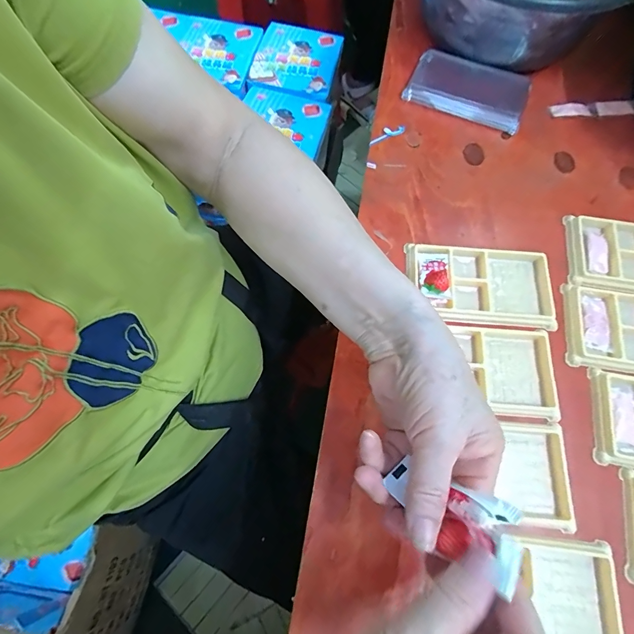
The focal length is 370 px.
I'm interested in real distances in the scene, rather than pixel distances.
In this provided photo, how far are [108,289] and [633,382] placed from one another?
16.55 inches

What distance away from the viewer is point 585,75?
44.5 centimetres

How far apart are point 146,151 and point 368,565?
346 mm

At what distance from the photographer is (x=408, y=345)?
23.0 centimetres

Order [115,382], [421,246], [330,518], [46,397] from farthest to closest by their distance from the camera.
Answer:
1. [421,246]
2. [330,518]
3. [115,382]
4. [46,397]

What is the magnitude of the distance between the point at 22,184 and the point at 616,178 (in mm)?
527

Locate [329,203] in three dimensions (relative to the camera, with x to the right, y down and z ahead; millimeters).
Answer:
(9, -83, 272)

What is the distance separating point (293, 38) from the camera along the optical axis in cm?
68.3

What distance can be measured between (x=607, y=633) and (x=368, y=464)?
21.9cm

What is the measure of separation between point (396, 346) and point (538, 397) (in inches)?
6.59

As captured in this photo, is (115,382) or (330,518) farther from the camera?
(330,518)

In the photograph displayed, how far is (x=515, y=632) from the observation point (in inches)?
6.73

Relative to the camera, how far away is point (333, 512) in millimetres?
294

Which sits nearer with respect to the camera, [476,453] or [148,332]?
[476,453]

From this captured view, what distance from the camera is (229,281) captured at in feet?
1.19

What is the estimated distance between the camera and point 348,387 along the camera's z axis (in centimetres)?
32.8

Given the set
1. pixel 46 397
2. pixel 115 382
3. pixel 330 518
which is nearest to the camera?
pixel 46 397

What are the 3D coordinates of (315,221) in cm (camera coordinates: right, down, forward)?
(-0.1, -6.8, 26.4)

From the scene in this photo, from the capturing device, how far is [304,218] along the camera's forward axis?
0.880 feet

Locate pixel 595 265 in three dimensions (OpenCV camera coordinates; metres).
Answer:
(0.274, -0.051, 0.365)

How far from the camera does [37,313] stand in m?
0.19

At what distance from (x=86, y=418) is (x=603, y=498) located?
387mm

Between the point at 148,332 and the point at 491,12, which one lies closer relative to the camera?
the point at 148,332
